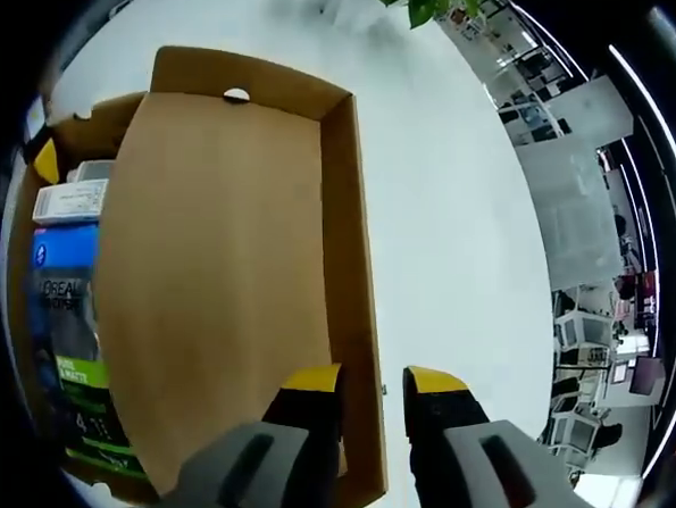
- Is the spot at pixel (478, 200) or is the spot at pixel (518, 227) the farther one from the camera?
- the spot at pixel (518, 227)
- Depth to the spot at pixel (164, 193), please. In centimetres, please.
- around 11.5 cm
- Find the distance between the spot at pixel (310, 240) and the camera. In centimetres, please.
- around 16.7 cm
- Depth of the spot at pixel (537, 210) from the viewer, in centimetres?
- around 52.3 cm
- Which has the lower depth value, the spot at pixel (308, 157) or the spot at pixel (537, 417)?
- the spot at pixel (308, 157)
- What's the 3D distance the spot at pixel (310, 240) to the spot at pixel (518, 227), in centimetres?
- around 47.7 cm
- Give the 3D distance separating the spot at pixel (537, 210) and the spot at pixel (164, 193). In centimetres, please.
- around 81.1 cm
